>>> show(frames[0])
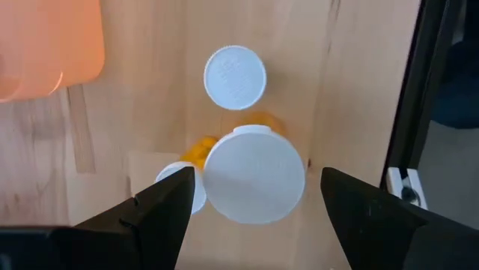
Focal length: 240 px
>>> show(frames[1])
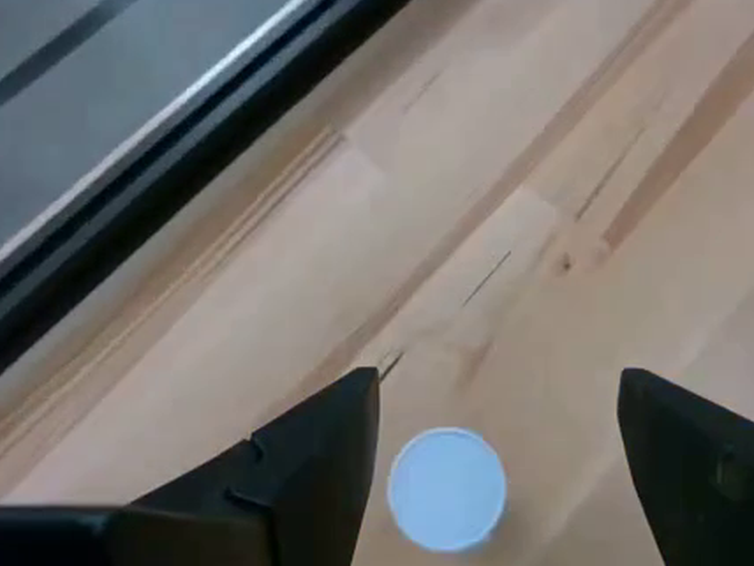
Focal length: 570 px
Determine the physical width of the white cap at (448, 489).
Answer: roughly 2.6 cm
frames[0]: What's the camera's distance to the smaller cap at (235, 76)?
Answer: roughly 10.2 cm
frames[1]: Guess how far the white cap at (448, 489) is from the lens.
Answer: roughly 12.5 cm
